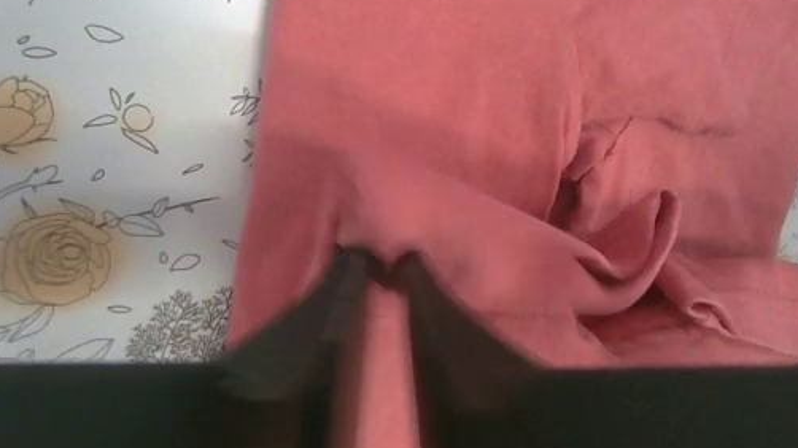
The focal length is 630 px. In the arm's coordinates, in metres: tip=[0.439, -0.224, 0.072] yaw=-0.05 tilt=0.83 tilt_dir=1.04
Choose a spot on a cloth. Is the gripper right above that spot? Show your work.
Cloth: at (557, 13)
Spot straight below the gripper: (340, 235)
Offset right in the image ≈ 0.080 m
Offset up in the image ≈ 0.064 m
Image right, in the arm's axes = (cos(yaw), sin(yaw)) = (cos(-0.05), sin(-0.05)) = (0.999, -0.050)
Image up, in the arm's axes = (-sin(yaw), cos(yaw)) = (0.050, 0.999)
Move = offset right × image right + offset up × image up = 0.080 × (0.999, -0.050) + 0.064 × (0.050, 0.999) = (0.083, 0.060) m
New position = tip + move = (0.439, -0.224) + (0.083, 0.060) = (0.522, -0.164) m
Distance to move = √(0.083² + 0.060²) = 0.102 m
Lined up (within 0.02 m)? 0.102 ≥ 0.02, so no
